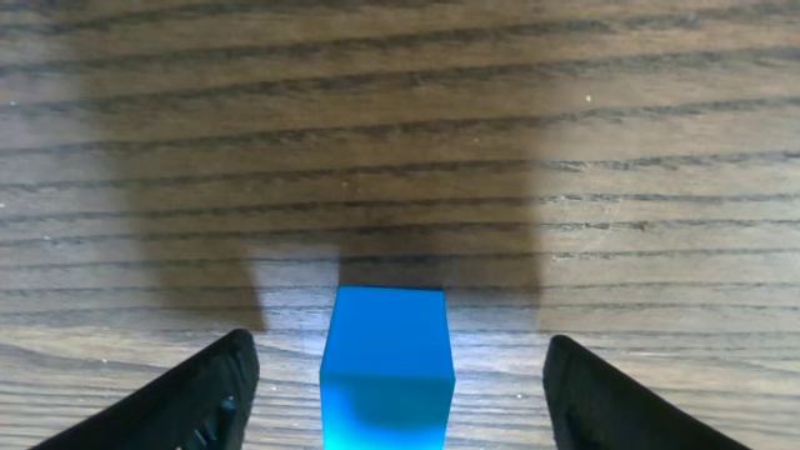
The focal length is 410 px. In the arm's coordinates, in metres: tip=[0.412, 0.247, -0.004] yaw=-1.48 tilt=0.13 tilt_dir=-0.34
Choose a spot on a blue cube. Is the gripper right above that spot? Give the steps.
Blue cube: pixel (389, 361)
Where the gripper would land: (402, 350)
Error right in the image ≈ -0.002 m
Error up in the image ≈ 0.011 m (measured in the arm's xy plane; from this camera angle, the point appears below the landing spot)
Image right, in the arm's axes = (cos(yaw), sin(yaw)) = (cos(-1.48), sin(-1.48)) = (0.091, -0.996)
Image up, in the arm's axes = (-sin(yaw), cos(yaw)) = (0.996, 0.091)
Move = error right × image right + error up × image up = -0.002 × (0.091, -0.996) + 0.011 × (0.996, 0.091) = (0.011, 0.003) m
Goal = tip + move = (0.412, 0.247) + (0.011, 0.003) = (0.423, 0.250) m
Length of the move = √(0.011² + 0.003²) = 0.011 m
Lined up (within 0.02 m)? 0.011 < 0.02, so yes
